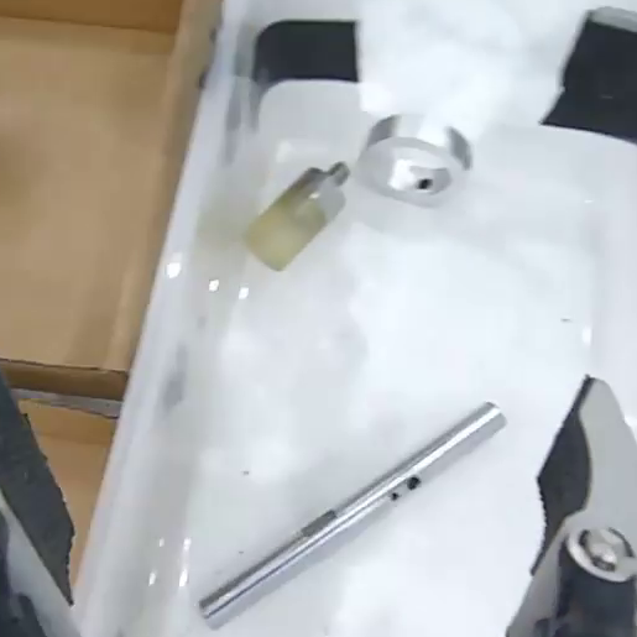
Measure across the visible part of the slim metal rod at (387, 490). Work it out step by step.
Physical size ≈ 15.6 cm
Endpoints: (204, 616), (502, 412)
Size in the image = √((502 - 204)² + (616 - 412)²) = 361 px
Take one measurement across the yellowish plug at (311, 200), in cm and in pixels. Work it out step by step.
Physical size ≈ 6.5 cm
Endpoints: (256, 258), (346, 164)
Size in the image = √((346 - 256)² + (258 - 164)²) = 130 px
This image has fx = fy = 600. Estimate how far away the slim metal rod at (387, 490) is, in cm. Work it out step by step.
Distance = focal length × physical size / size in the image = 600 × 15.6 / 361 = 25.9 cm
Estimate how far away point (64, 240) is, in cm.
28.6
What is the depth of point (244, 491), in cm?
25.8
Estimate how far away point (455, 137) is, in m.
0.267
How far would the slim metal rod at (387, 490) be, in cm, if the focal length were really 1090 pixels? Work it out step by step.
Distance = focal length × physical size / size in the image = 1090 × 15.6 / 361 = 47.1 cm
